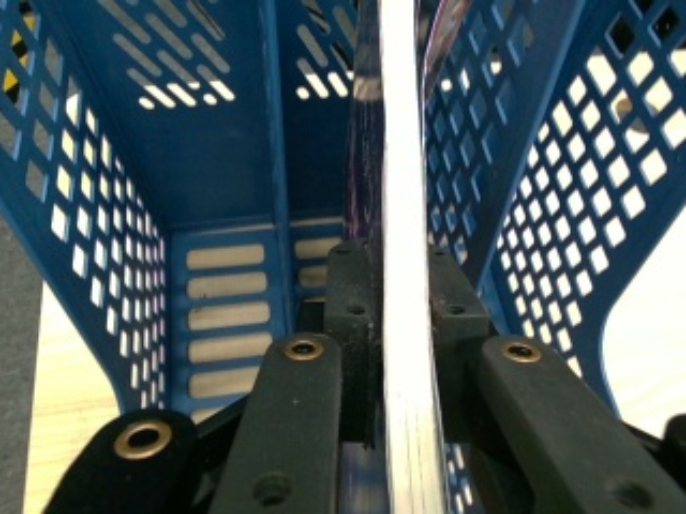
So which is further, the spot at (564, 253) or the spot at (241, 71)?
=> Looks like the spot at (564, 253).
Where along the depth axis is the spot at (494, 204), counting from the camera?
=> 182 millimetres or so.
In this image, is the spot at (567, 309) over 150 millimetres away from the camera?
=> yes
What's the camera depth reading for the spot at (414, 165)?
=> Roughly 87 millimetres.
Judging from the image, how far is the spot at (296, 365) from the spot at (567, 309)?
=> 252 millimetres or so.
